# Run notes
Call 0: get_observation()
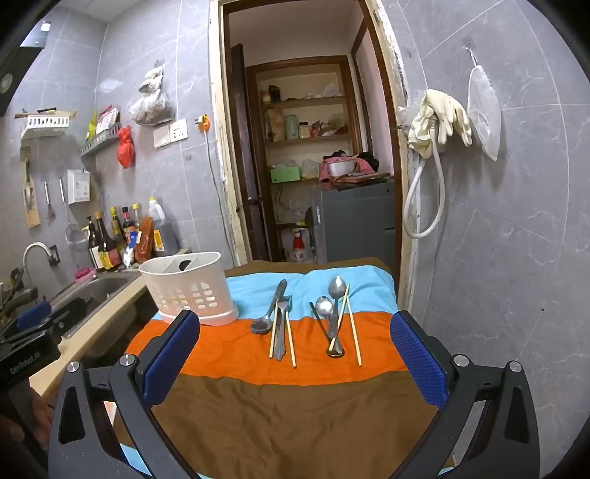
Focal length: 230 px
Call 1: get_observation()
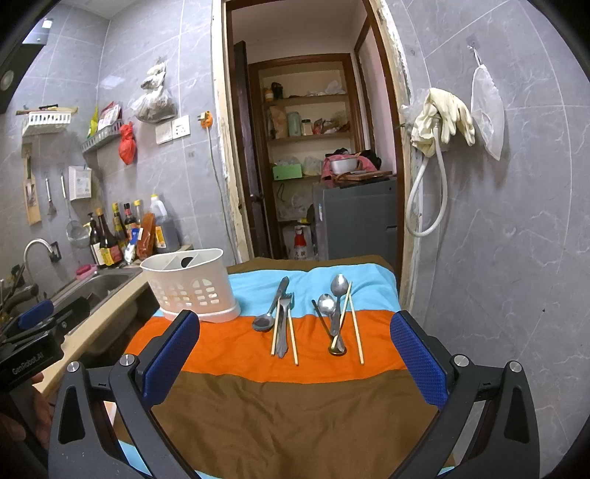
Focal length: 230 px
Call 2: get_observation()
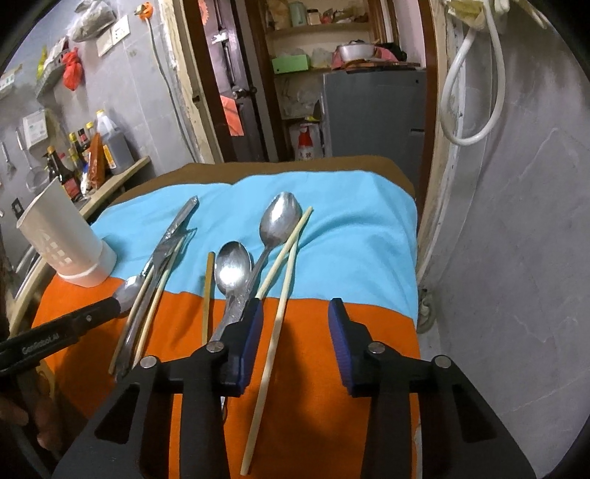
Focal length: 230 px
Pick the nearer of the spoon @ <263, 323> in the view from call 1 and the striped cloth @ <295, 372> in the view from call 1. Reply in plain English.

Looks like the striped cloth.

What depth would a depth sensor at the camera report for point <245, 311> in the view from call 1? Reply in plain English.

About 43.1 cm from the camera.

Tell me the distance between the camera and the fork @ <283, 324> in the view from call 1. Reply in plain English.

That's 38.5 cm.

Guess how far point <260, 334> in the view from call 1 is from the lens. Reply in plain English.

Approximately 36.5 cm.

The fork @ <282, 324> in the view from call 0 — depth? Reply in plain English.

About 39.0 cm.

